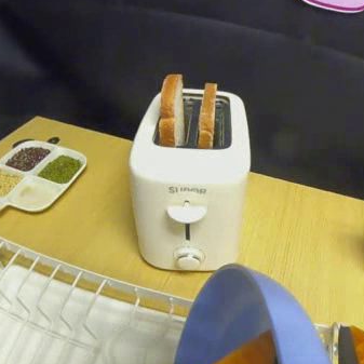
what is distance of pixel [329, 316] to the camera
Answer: 34.8 cm
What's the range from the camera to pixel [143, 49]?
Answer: 56.9 cm
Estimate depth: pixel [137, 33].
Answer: 55.2 cm
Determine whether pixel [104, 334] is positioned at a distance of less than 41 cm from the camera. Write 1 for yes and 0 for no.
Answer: 1
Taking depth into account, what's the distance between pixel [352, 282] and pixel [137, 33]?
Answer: 54.8 cm
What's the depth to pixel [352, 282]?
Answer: 38.6 cm
